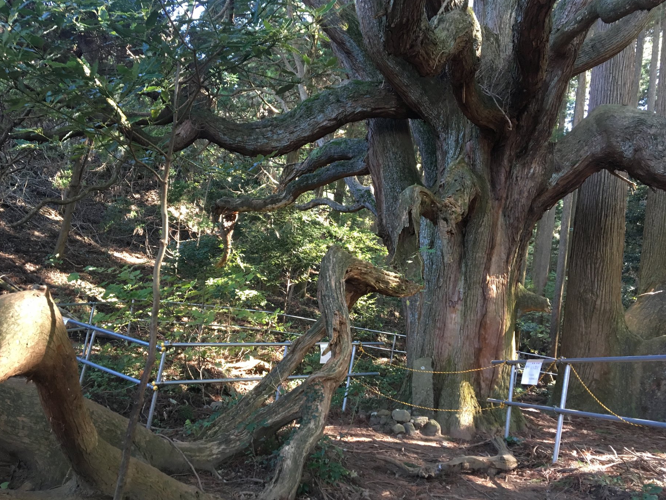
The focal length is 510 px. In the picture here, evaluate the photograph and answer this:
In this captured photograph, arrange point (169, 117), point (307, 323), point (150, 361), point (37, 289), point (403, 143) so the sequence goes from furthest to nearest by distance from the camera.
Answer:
point (307, 323) > point (403, 143) > point (169, 117) > point (150, 361) > point (37, 289)

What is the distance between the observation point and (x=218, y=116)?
733cm

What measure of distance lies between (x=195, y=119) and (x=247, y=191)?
21.9 feet

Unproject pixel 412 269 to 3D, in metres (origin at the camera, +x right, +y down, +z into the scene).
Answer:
(0.86, 0.22, 5.55)

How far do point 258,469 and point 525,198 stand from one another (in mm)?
5437

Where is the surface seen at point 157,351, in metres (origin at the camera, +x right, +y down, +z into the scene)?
(-1.98, 1.15, 5.74)

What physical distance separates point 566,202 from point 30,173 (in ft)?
52.0

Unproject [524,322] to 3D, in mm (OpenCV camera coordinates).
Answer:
(6079, 2298, 16329)

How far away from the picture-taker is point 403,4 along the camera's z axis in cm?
529

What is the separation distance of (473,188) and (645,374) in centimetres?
496

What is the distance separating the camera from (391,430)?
21.8 feet

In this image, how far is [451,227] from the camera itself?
22.9 feet

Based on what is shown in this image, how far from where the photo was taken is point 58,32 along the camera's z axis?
370 cm

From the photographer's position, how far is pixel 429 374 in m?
7.00

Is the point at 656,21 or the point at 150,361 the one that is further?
the point at 656,21

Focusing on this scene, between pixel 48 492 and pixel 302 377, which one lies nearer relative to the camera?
pixel 48 492

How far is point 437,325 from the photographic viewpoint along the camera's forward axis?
7.31 meters

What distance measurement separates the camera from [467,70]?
6.39m

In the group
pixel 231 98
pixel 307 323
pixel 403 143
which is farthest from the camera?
pixel 307 323

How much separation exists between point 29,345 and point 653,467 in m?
5.66

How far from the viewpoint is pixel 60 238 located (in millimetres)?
11253

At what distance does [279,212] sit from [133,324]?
4750 millimetres

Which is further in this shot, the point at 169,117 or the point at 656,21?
the point at 656,21
